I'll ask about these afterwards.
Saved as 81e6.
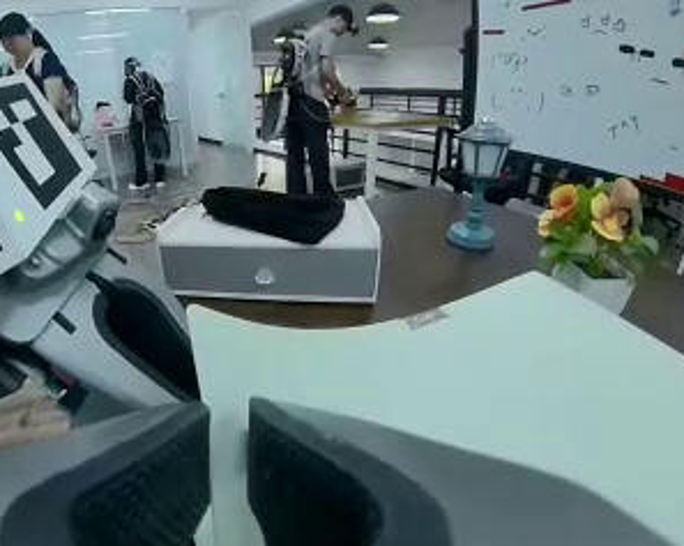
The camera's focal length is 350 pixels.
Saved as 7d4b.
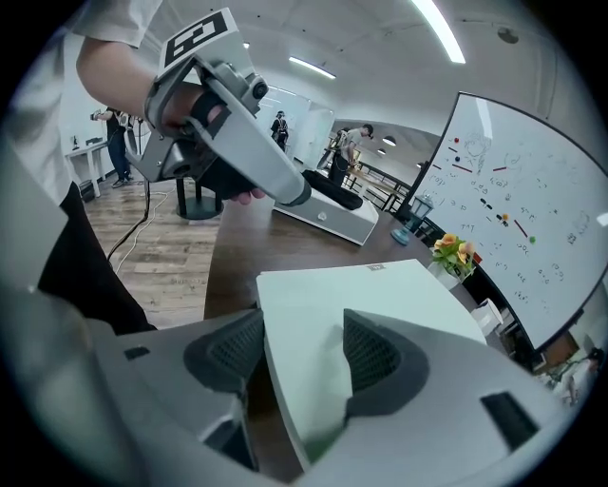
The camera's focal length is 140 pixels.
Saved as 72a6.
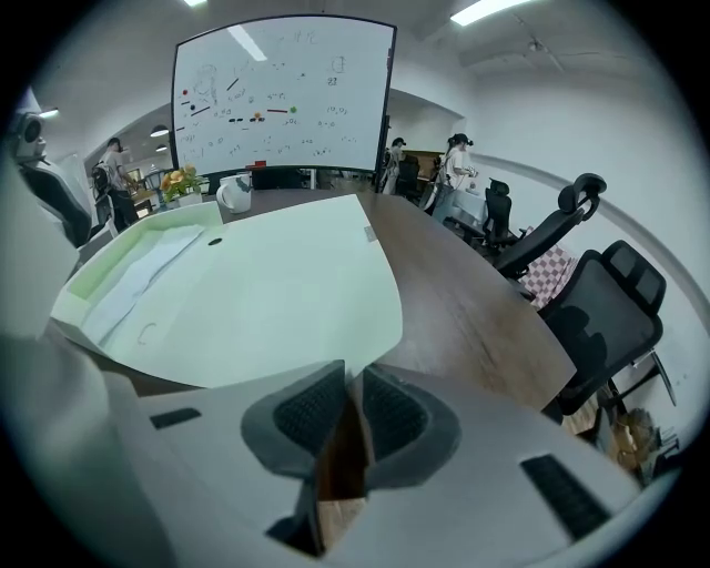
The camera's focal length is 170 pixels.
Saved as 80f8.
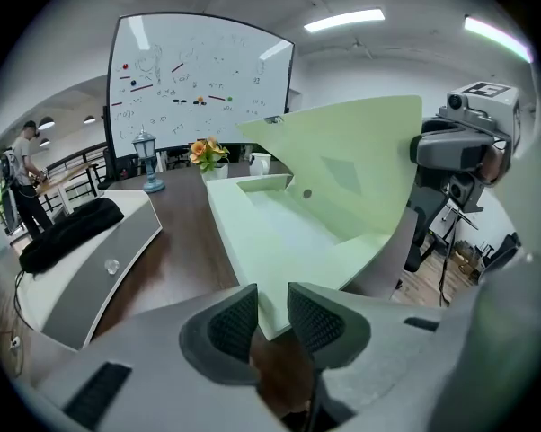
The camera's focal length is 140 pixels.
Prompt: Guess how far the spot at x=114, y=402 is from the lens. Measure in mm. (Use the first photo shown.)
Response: 118

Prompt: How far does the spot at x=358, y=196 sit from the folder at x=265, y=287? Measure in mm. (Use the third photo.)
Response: 554

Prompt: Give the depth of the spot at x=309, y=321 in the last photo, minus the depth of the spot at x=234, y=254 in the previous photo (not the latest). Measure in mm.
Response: -126

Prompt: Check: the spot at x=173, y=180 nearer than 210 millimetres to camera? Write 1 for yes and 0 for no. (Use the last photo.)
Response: 0

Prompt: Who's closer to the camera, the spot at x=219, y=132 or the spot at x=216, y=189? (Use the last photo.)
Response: spot at x=216, y=189

